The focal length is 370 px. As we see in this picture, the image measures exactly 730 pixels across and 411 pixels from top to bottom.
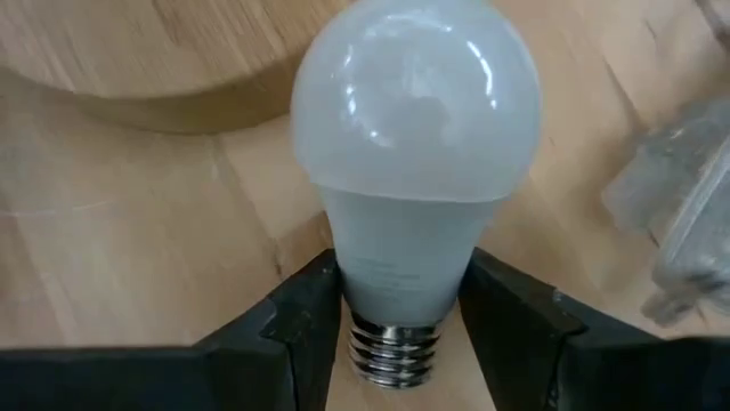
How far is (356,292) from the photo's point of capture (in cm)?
9.0

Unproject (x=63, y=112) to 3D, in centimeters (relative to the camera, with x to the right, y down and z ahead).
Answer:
(-9.5, -2.8, 11.6)

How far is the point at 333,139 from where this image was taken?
0.226 feet

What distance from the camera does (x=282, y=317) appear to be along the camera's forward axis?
64mm

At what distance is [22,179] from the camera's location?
0.11 metres

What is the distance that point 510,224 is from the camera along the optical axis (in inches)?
4.68

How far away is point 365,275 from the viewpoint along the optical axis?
0.08 m

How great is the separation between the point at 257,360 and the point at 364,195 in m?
0.04

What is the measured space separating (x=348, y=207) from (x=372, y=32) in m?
0.03

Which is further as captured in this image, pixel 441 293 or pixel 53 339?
pixel 53 339

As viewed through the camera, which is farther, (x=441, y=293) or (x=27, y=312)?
(x=27, y=312)

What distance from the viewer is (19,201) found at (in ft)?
0.37

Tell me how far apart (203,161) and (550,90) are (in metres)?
0.12

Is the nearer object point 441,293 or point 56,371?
point 56,371

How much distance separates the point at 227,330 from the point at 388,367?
5.0 centimetres

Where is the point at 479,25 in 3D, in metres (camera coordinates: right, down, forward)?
(0.021, -0.031, 0.065)

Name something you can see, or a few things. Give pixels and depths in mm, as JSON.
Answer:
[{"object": "white frosted lightbulb", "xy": [411, 150], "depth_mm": 66}]

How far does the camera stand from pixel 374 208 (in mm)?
72
